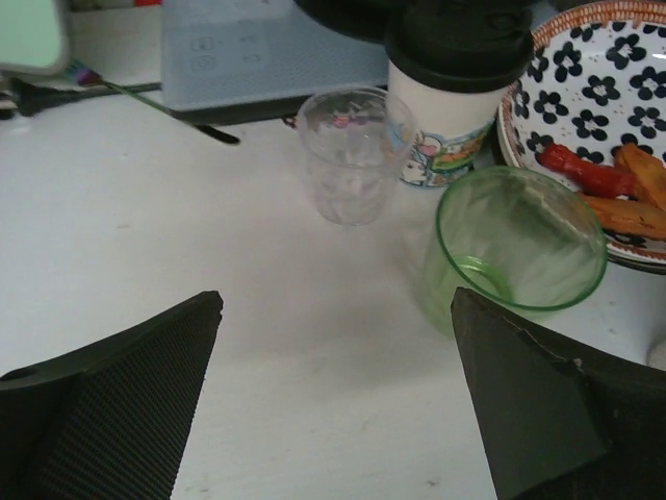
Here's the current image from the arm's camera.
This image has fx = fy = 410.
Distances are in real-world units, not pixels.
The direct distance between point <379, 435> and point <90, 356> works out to 187 mm.
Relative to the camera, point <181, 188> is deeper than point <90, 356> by 232 mm.
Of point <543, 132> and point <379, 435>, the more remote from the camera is point <543, 132>.
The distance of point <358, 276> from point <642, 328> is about 190 mm.
